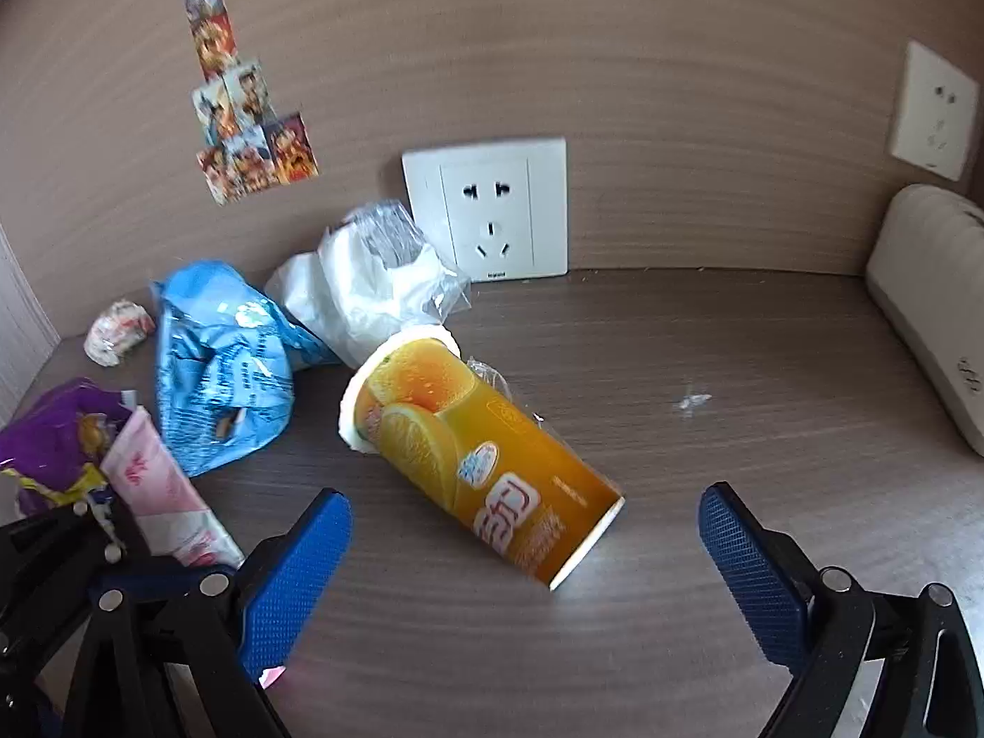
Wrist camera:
Q: Consider the orange paper cup. Is the blue snack bag at column 220, row 369 to its right or its left in the image?
A: left
Q: Is the orange paper cup narrow enough for fingers limited to a 25 mm opening?
A: No.
